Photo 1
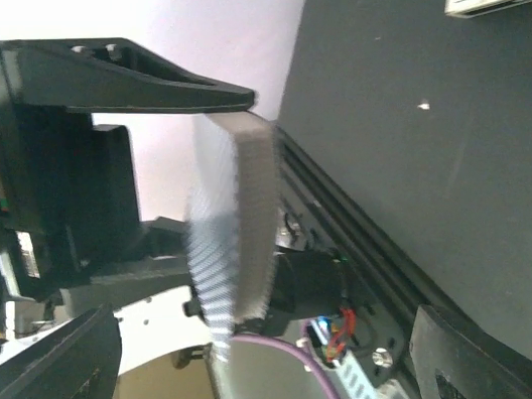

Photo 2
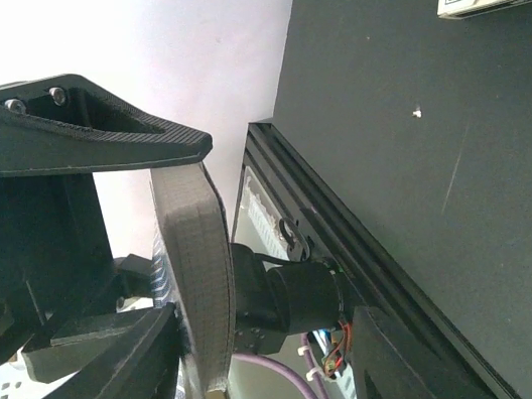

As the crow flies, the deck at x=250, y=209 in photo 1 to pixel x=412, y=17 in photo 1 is 27.9 centimeters.
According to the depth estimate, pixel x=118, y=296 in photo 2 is 18.5 centimeters from the camera.
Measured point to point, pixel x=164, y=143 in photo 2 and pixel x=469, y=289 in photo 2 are 21.8 centimeters apart.
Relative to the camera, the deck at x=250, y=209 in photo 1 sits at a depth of 10.9 centimeters.
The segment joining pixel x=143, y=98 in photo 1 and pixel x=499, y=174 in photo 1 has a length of 22.0 centimeters.
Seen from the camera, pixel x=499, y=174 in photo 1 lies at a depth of 24.7 centimeters.
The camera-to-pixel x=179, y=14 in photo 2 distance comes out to 49.4 centimeters.
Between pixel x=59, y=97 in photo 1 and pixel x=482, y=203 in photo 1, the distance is 24.9 centimeters.
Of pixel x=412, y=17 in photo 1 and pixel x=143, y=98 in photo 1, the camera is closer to pixel x=143, y=98 in photo 1.
